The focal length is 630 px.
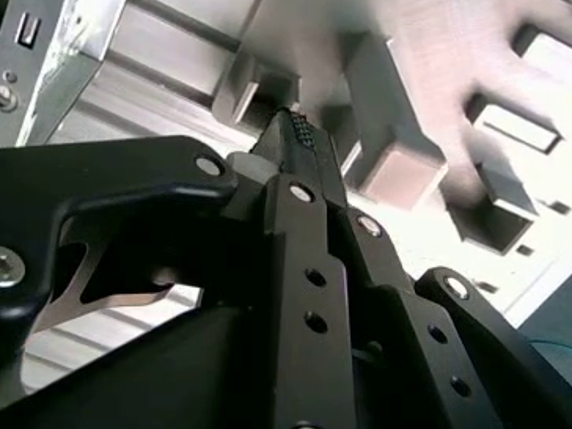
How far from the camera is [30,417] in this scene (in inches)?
2.48

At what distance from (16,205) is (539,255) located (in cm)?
43.1

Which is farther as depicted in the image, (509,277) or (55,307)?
(509,277)

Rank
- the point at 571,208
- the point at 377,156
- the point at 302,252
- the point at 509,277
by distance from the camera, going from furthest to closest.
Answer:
the point at 509,277, the point at 571,208, the point at 377,156, the point at 302,252

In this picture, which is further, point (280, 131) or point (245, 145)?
point (245, 145)

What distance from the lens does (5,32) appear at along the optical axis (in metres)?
0.189

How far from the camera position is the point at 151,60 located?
1.214 ft

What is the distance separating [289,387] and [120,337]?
17.77 inches

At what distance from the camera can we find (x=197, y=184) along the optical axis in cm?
10.9

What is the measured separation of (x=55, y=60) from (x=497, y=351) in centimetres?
16.5

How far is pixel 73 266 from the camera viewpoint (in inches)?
3.83

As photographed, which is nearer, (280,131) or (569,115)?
(280,131)

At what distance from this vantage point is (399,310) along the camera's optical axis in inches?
3.98

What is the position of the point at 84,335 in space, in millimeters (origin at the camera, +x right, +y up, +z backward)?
(-163, -97, -496)

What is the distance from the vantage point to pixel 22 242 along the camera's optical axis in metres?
0.079

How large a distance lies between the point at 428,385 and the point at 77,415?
0.152ft

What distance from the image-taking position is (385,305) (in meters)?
0.105

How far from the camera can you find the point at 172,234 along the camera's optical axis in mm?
112

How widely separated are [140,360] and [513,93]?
349mm

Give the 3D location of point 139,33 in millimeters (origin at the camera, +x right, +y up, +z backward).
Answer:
(-87, 107, -361)

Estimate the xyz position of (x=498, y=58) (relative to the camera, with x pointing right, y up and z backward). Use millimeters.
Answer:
(123, 91, -365)

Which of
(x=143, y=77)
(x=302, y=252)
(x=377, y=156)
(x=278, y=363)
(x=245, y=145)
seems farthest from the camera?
(x=245, y=145)

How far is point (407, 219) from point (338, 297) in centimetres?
34.8
